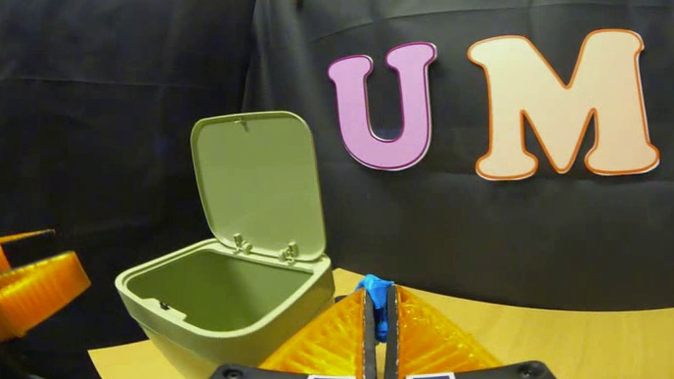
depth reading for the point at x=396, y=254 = 0.77 m
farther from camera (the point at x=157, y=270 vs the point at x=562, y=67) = the point at x=562, y=67
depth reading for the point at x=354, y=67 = 0.72 m
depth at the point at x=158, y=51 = 0.69 m
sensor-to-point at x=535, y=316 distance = 0.52 m
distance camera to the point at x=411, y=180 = 0.70 m
